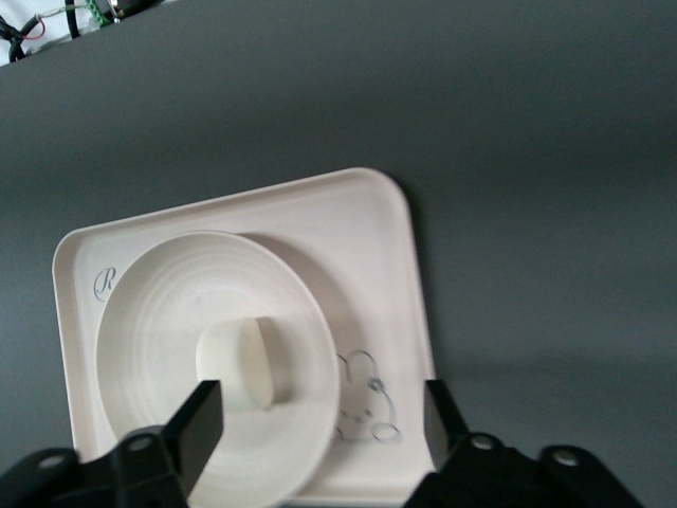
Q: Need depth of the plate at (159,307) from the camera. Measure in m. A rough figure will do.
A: around 0.32 metres
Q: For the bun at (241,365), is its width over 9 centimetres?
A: no
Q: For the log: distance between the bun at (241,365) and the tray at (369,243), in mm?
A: around 116 millimetres
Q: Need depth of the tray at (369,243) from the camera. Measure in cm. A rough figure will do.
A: around 28 centimetres
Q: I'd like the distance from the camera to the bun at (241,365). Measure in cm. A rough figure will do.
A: around 27 centimetres
